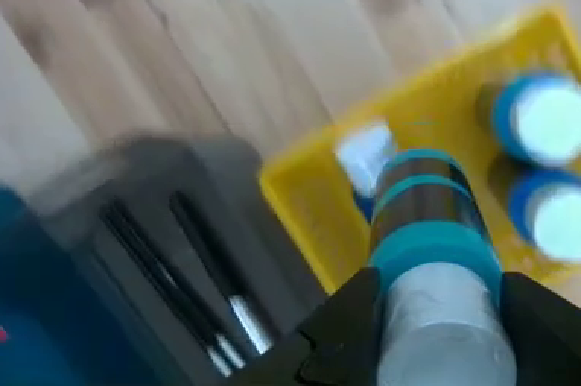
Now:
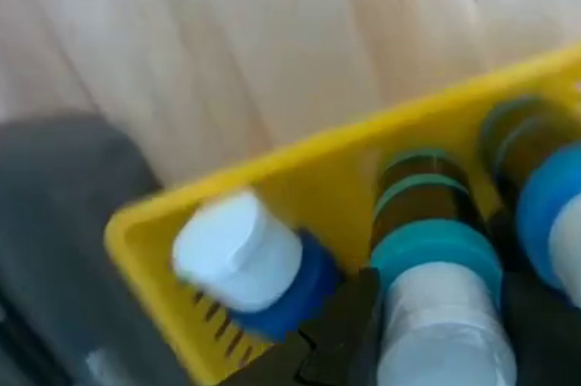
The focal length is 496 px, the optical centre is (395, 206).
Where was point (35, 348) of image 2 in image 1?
[197, 314]
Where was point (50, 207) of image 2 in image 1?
[205, 206]
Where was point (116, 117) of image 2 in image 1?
[244, 138]
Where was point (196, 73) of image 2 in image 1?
[291, 101]
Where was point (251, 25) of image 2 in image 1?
[322, 65]
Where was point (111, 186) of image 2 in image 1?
[243, 184]
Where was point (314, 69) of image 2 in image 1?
[363, 85]
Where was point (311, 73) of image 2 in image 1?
[361, 88]
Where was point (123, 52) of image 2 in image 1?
[246, 96]
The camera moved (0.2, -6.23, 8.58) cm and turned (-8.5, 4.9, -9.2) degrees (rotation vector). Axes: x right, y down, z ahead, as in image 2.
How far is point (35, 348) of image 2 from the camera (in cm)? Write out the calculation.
In image 1: (197, 314)
Lens distortion: small
Corrected for the turn = (197, 314) rotated by (8.5, -4.9, 9.2) degrees = (140, 205)
Shift in y = 205 - 348 = -143 px
Pixels from centre = 205 - 206 = -1 px
Depth = (focal length * move down - pixels from centre * move ahead) / shift = (496 * (-6.23) - (-1) * 8.58) / (-143) = (-3090.08 - (-8.58)) / (-143) = -3081.5 / (-143) = 21.5 cm
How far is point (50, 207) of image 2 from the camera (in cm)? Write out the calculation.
In image 1: (205, 206)
Lens distortion: small
Corrected for the turn = (205, 206) rotated by (8.5, -4.9, 9.2) degrees = (160, 95)
Shift in y = 95 - 207 = -112 px
Pixels from centre = 95 - 206 = -111 px
Depth = (focal length * move down - pixels from centre * move ahead) / shift = (496 * (-6.23) - (-111) * 8.58) / (-112) = (-3090.08 - (-952.38)) / (-112) = -2137.7 / (-112) = 19.1 cm
